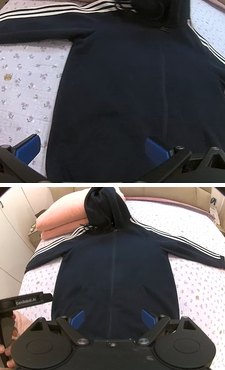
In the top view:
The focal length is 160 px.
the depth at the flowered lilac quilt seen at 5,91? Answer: The flowered lilac quilt seen at 5,91 sits about 34.6 centimeters away.
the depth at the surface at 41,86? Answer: Somewhere near 37.6 centimeters.
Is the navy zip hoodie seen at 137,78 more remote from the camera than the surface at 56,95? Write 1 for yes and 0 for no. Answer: 1
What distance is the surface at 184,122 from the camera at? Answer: That's 41.0 centimeters.
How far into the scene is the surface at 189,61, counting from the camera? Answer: Roughly 52.4 centimeters from the viewpoint.
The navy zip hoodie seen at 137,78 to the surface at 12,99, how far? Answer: Looks like 33.1 centimeters.
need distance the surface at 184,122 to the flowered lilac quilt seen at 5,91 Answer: That's roughly 47.4 centimeters.
